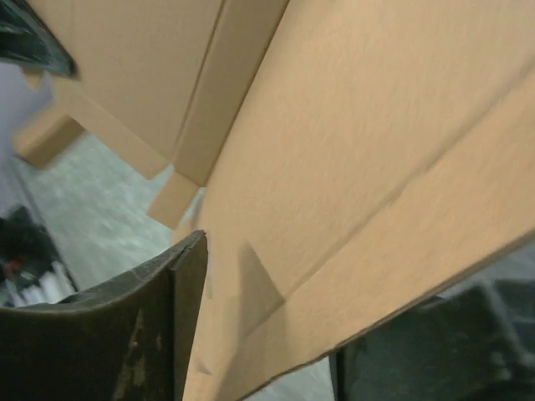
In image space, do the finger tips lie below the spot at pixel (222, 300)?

nope

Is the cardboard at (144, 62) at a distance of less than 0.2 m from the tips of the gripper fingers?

yep

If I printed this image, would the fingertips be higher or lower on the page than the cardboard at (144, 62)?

lower

